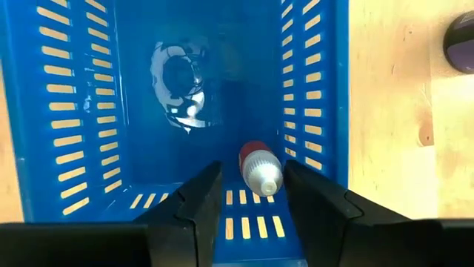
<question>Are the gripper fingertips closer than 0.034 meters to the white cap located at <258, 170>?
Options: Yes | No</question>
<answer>Yes</answer>
